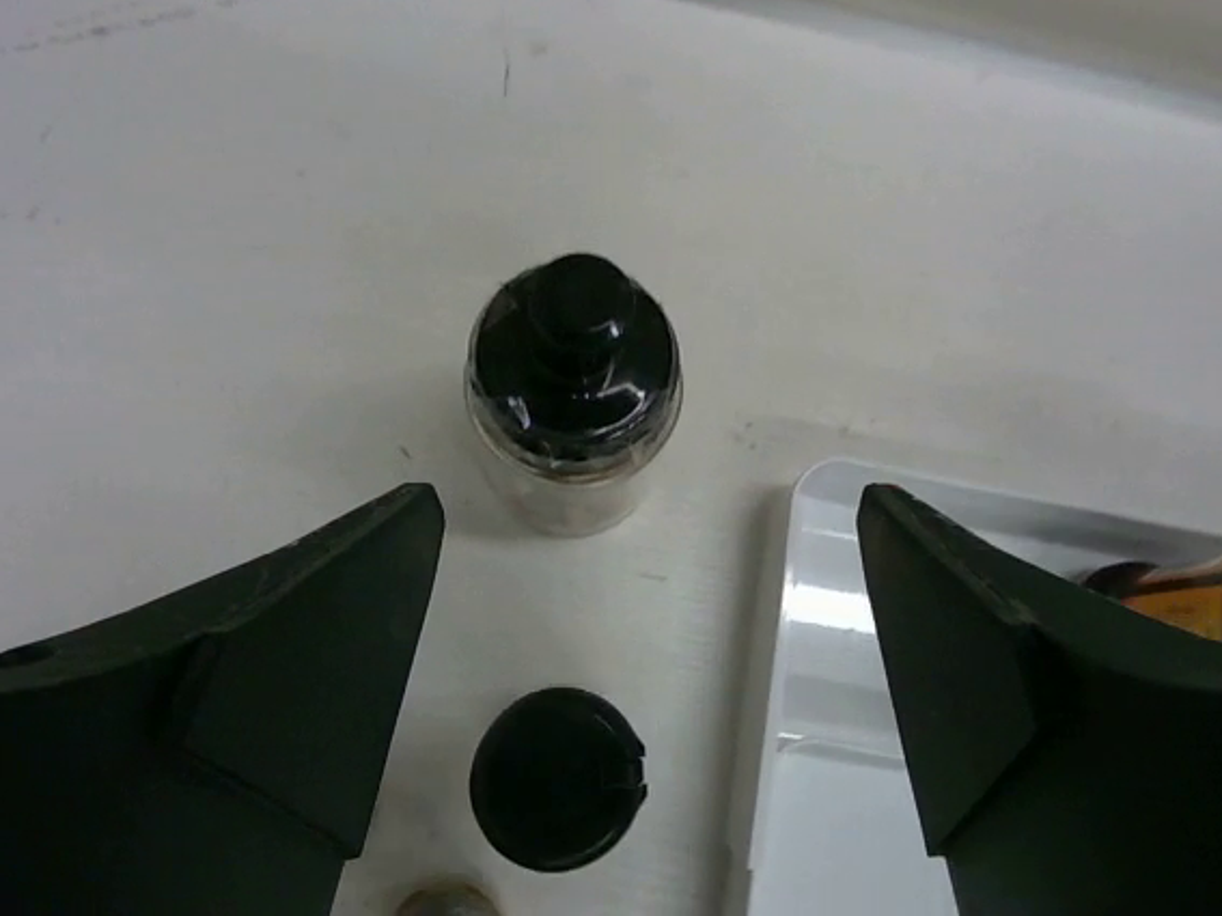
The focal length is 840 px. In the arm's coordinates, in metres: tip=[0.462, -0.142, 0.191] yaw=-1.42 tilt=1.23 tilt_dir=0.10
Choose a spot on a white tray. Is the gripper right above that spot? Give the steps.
White tray: pixel (826, 841)
Going straight down, the gripper lands at: (592, 614)
Error right in the image ≈ 0.084 m
Error up in the image ≈ -0.078 m
Image right, in the arm's axes = (cos(yaw), sin(yaw)) = (cos(-1.42), sin(-1.42)) = (0.150, -0.989)
Image up, in the arm's axes = (-sin(yaw), cos(yaw)) = (0.989, 0.150)
Move = error right × image right + error up × image up = 0.084 × (0.150, -0.989) + (-0.078) × (0.989, 0.150) = (-0.065, -0.095) m
New position = tip + move = (0.462, -0.142) + (-0.065, -0.095) = (0.397, -0.237) m
Distance to move = √((-0.065)² + (-0.095)²) = 0.115 m
Lined up (within 0.02 m)? 0.115 ≥ 0.02, so no
